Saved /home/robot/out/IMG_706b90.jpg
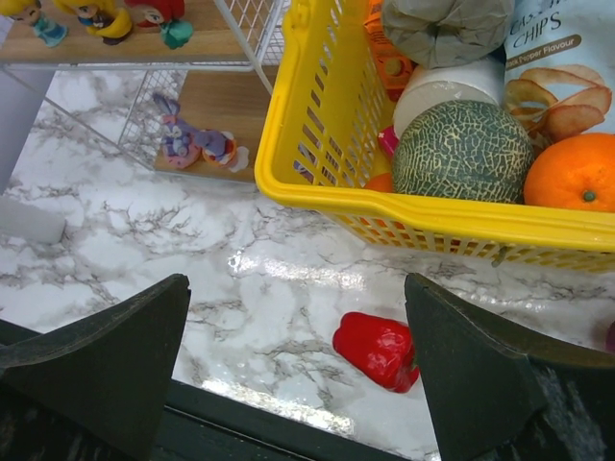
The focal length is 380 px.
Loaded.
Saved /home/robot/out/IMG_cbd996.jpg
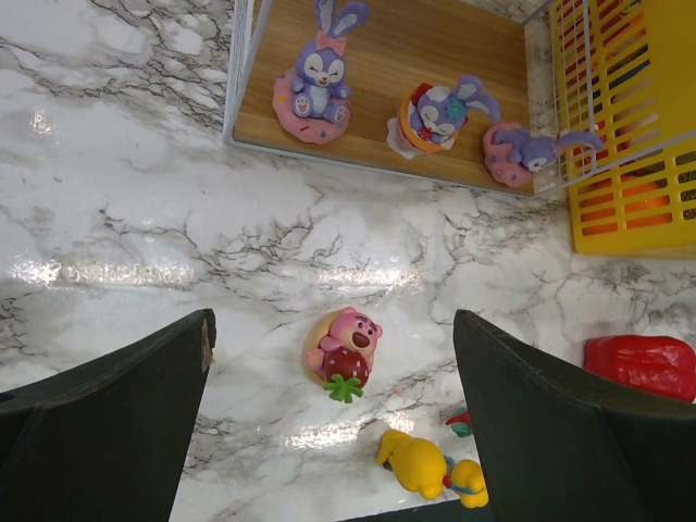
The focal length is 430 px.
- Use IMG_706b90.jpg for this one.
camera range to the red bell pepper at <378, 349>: 363 mm.
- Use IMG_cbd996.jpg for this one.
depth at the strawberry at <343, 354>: 286 mm.
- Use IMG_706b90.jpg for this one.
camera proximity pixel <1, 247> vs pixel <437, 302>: Pixel <437, 302>.
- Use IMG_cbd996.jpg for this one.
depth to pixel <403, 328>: 359 mm.
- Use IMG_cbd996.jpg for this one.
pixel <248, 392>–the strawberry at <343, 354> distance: 78 mm.
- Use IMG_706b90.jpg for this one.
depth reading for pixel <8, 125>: 708 mm.
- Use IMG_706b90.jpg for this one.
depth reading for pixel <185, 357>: 492 mm.
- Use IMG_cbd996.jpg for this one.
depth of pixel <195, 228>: 305 mm.
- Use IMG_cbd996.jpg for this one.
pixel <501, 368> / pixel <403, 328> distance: 259 mm.
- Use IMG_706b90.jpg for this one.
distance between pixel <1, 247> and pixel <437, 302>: 792 mm.
